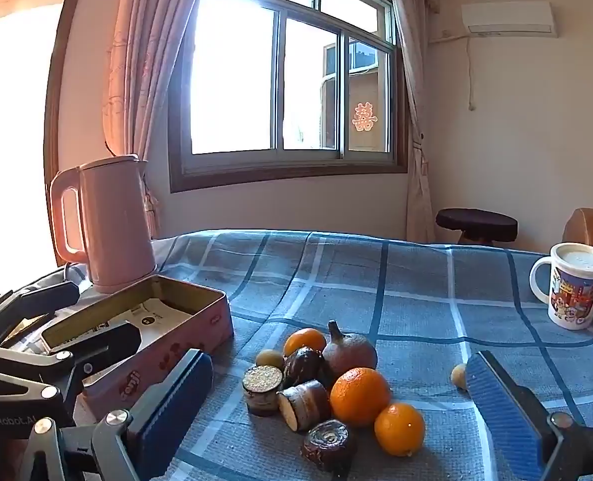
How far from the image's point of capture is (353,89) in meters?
1.97

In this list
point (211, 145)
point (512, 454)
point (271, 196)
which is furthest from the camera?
point (271, 196)

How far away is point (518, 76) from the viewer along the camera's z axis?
1656 millimetres

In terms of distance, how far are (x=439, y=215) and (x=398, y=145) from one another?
674mm

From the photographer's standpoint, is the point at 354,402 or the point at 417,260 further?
the point at 417,260

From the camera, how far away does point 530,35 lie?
144.6cm

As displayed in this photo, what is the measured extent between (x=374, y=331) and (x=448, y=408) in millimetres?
140

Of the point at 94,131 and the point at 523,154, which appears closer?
the point at 94,131

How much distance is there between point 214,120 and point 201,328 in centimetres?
130.5

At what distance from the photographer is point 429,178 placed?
96.54 inches

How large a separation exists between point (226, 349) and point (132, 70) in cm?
109.5

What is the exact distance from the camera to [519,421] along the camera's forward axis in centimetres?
5.6

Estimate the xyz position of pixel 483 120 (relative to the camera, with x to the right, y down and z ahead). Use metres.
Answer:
(1.446, -1.003, 1.987)

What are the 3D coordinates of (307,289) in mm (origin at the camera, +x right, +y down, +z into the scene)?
(15, 69, 430)

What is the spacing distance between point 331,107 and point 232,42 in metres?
0.80

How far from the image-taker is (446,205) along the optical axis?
7.824 ft

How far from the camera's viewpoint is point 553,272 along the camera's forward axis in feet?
0.96

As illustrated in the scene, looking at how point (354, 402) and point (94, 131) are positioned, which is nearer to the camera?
point (354, 402)

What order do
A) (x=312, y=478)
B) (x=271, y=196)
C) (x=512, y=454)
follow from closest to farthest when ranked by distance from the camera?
1. (x=512, y=454)
2. (x=312, y=478)
3. (x=271, y=196)

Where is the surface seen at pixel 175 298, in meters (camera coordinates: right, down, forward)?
(-0.170, 0.077, 0.398)

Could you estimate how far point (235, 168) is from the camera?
4.727 ft

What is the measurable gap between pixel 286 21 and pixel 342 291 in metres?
1.67

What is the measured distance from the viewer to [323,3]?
5.325 feet
